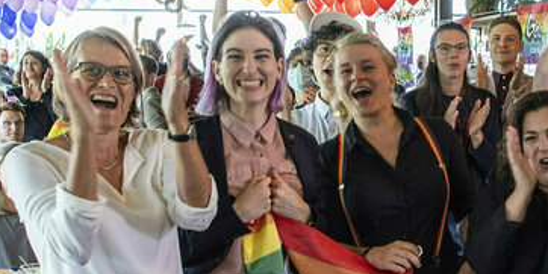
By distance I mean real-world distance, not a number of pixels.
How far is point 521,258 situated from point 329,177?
2.22 feet

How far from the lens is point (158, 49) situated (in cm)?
775

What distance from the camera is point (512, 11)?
11516 mm

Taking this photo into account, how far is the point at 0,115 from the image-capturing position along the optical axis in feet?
17.4

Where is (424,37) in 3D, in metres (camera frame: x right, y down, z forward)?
(3.89, -2.58, 19.61)

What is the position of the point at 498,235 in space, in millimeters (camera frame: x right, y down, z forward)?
(656, 289, 2205)

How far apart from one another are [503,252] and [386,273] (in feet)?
1.23

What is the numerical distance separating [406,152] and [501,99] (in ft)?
5.88

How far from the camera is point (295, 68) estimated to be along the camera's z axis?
472 cm

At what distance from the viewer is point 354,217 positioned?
98.9 inches

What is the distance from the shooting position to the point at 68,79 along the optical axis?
1.84 m

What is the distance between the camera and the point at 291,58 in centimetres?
485

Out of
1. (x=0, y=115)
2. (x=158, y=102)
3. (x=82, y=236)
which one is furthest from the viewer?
(x=0, y=115)

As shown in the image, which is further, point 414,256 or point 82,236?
point 414,256

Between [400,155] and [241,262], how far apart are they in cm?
62

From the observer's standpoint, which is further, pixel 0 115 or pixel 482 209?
pixel 0 115

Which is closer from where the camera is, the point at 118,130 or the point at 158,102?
the point at 118,130

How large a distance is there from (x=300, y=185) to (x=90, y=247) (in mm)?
761

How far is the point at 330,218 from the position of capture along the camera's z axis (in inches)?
100

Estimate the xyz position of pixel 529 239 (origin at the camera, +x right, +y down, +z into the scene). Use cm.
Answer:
(77, 31, 227)

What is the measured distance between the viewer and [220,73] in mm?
2445

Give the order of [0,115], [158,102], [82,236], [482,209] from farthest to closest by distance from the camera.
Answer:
1. [0,115]
2. [158,102]
3. [482,209]
4. [82,236]

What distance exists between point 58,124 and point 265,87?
0.69 m
